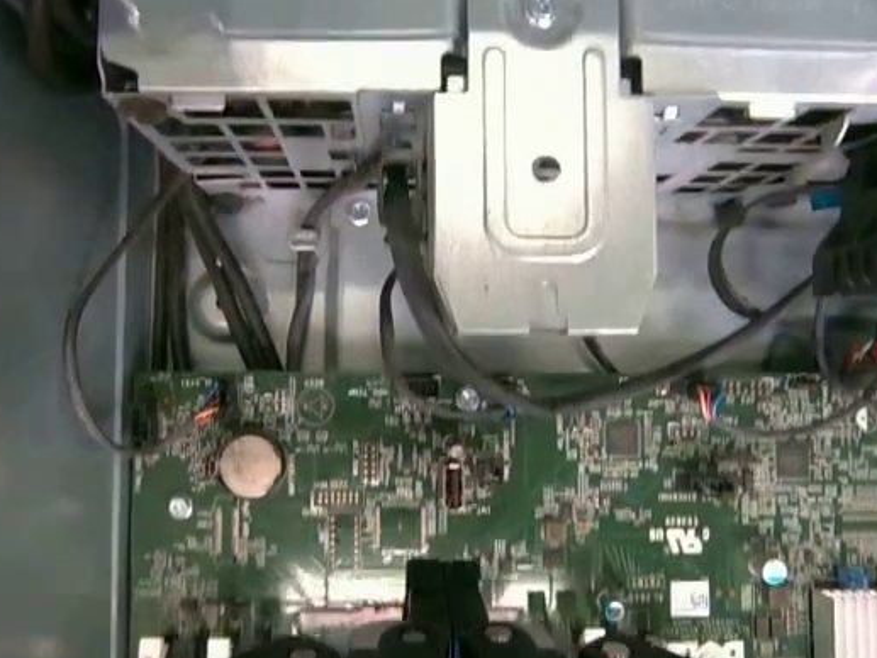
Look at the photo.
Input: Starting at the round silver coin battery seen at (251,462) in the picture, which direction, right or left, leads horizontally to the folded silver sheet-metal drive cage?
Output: Right.
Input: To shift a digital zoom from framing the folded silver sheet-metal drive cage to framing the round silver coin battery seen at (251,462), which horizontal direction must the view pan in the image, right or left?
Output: Left.
